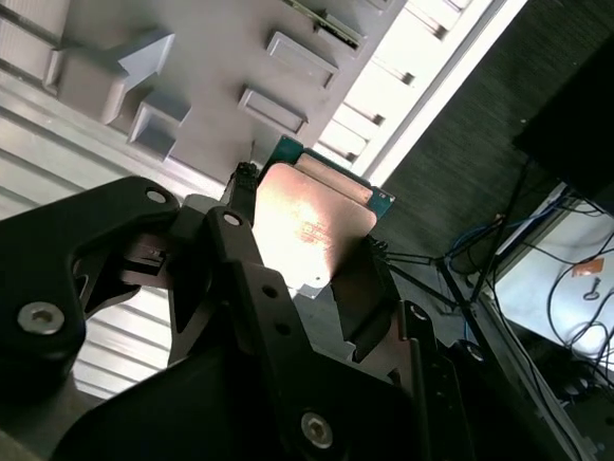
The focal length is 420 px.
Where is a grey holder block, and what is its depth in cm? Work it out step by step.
Pixel: (314, 69)
Edge pixels: (270, 41), (332, 80)
Size in the image = √((332 - 270)² + (80 - 41)²) = 73 px
True size ≈ 5.6 cm
Distance from the camera = focal length · true size / size in the image = 420 · 5.6 / 73 = 32.2 cm
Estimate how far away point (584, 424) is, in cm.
166.5
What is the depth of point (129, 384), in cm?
55.8
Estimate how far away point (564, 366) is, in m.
1.66
